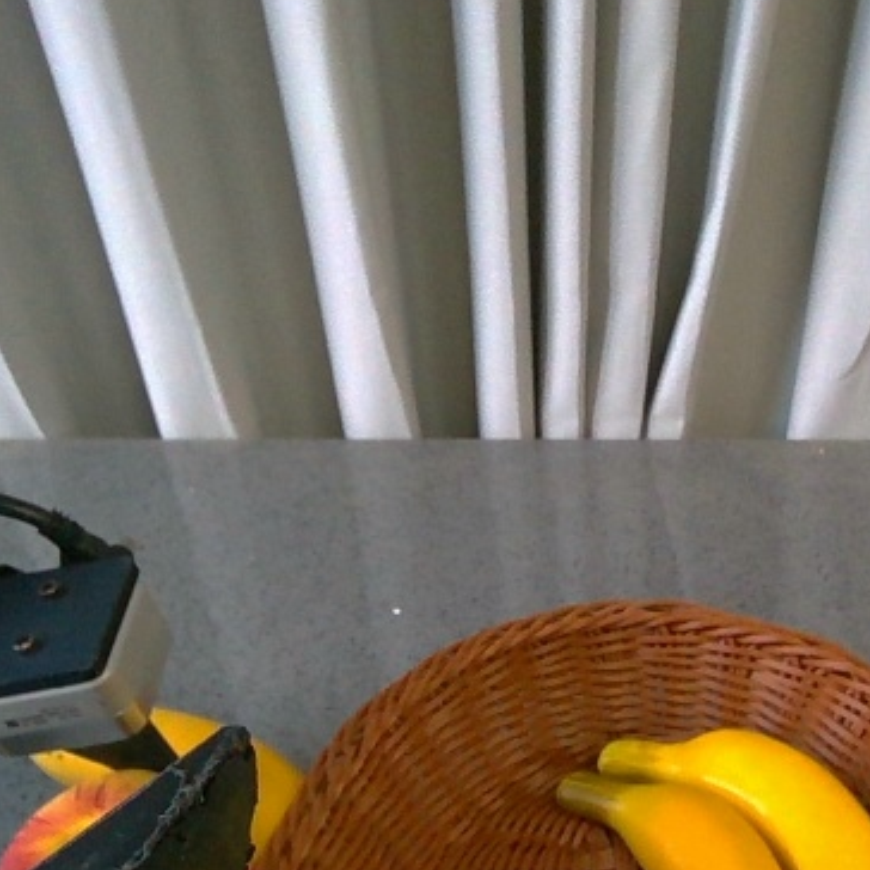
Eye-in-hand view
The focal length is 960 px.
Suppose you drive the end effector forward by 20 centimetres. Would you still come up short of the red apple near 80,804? No
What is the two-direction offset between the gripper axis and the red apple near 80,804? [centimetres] 17 centimetres to the left, 16 centimetres down
